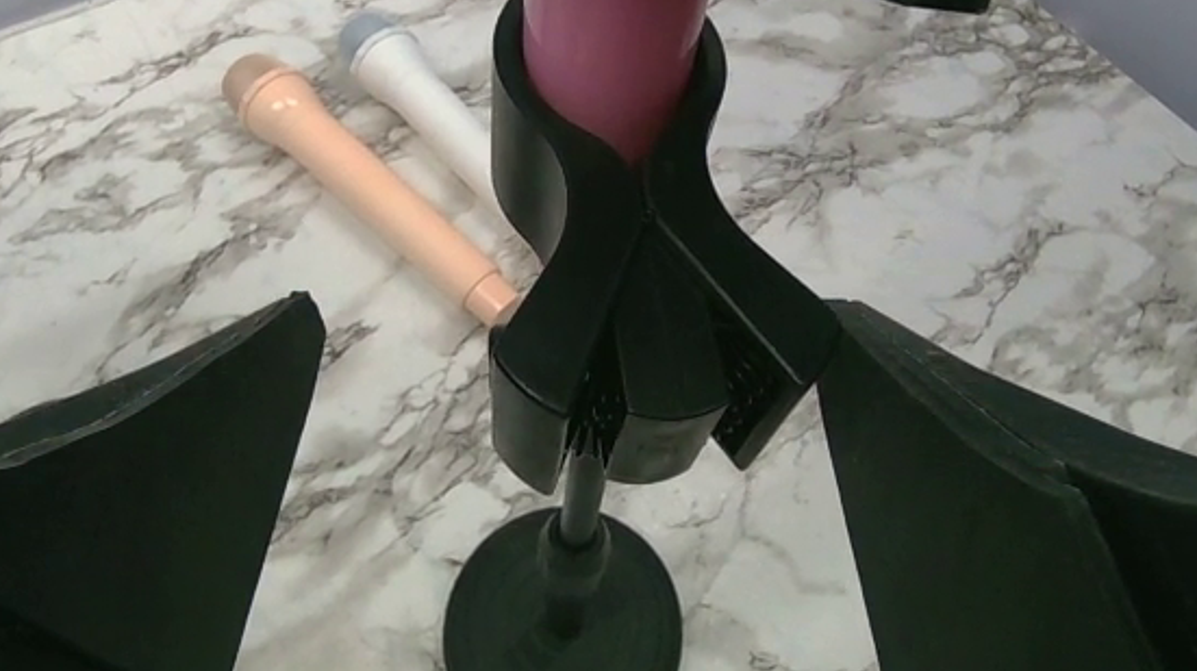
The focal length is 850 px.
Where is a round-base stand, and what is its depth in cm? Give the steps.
Position in the image: (550, 646)
Edges: (446, 618), (681, 618)
Span in the image = 681 - 446 = 235 px
Physical span ~ 10.8 cm
Depth = focal length * physical span / span in the image = 850 * 10.8 / 235 = 39.1 cm
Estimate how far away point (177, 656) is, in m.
0.10
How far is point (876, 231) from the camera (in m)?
0.54
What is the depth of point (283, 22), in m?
0.59
